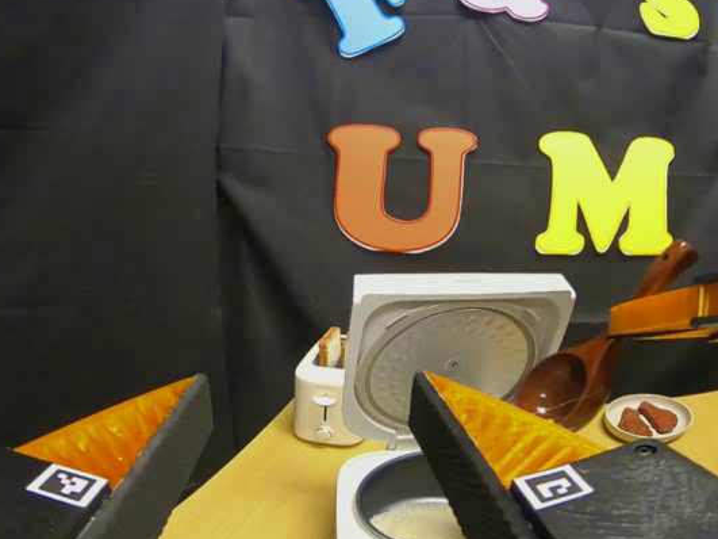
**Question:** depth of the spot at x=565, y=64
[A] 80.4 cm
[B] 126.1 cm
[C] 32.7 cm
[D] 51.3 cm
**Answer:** A

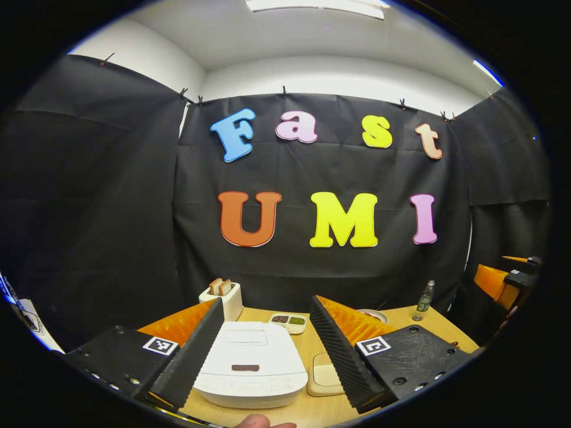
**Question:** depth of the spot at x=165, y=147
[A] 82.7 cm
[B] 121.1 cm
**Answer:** A

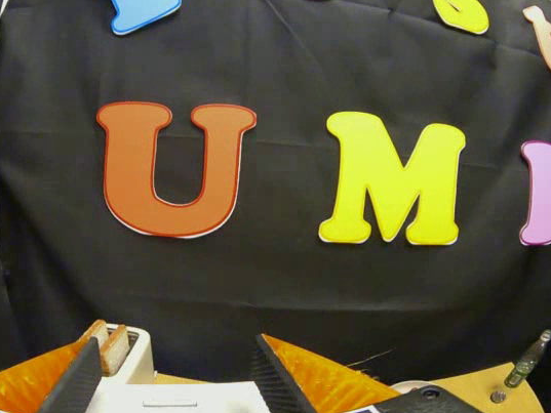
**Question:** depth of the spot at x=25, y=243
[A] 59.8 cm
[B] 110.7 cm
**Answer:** A

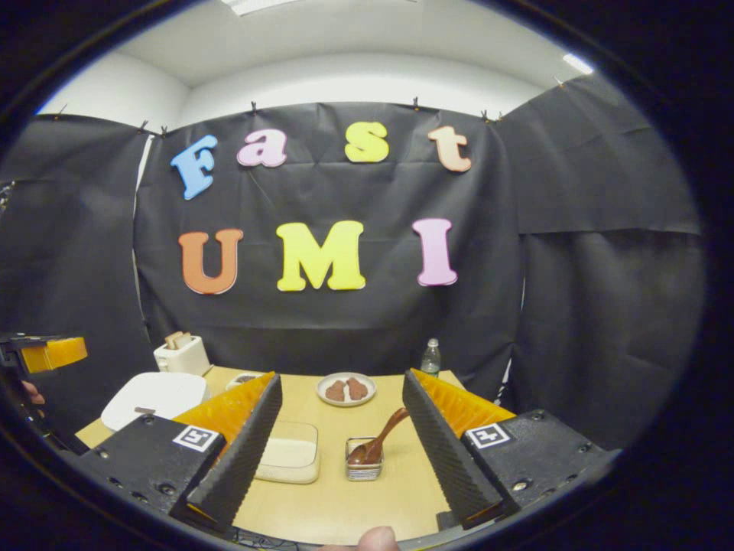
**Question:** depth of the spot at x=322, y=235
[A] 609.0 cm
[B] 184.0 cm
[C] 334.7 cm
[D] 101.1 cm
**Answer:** D

